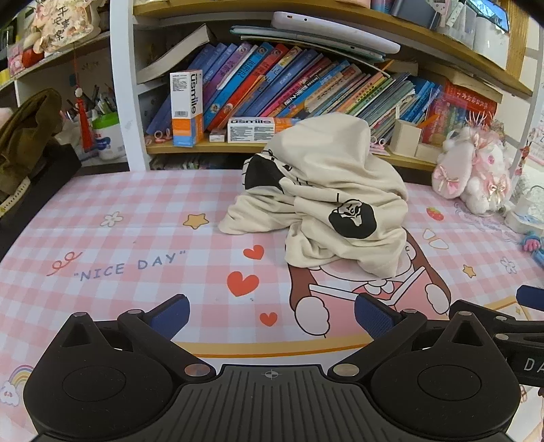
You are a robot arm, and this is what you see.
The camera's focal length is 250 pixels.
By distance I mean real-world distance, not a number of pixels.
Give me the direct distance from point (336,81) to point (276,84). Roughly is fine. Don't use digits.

One hundred twenty millimetres

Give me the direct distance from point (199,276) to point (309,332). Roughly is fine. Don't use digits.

One hundred twenty-six millimetres

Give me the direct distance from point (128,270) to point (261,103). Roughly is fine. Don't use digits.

Three hundred eighty-four millimetres

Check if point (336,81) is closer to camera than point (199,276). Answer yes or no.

No

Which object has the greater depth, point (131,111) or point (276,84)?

Point (276,84)

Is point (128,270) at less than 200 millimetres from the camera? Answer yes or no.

No

